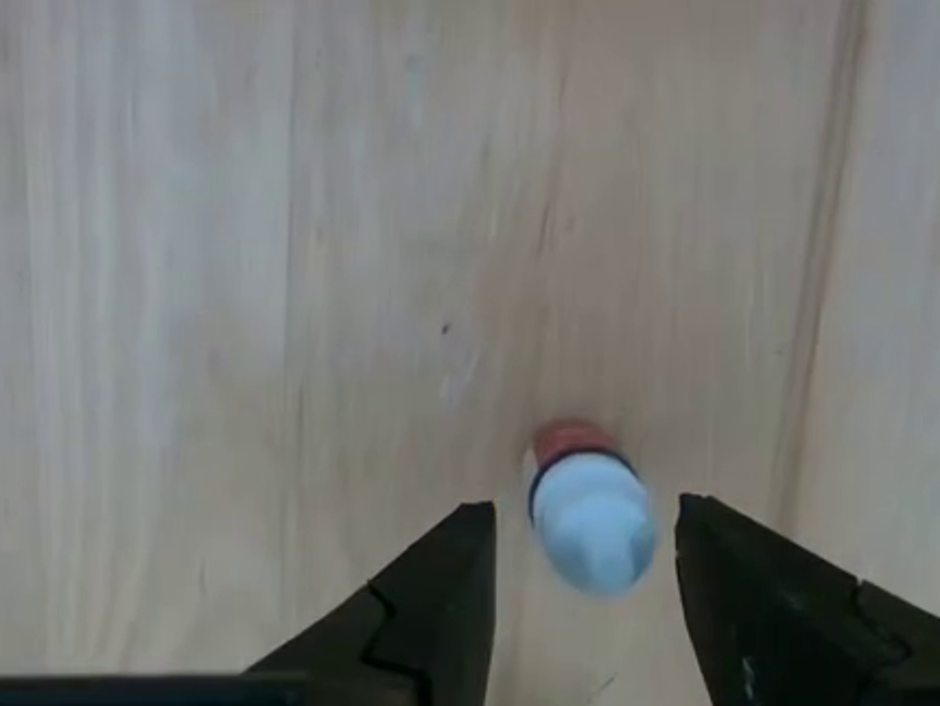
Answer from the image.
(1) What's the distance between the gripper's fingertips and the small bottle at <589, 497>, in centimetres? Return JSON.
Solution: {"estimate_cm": 0.7}
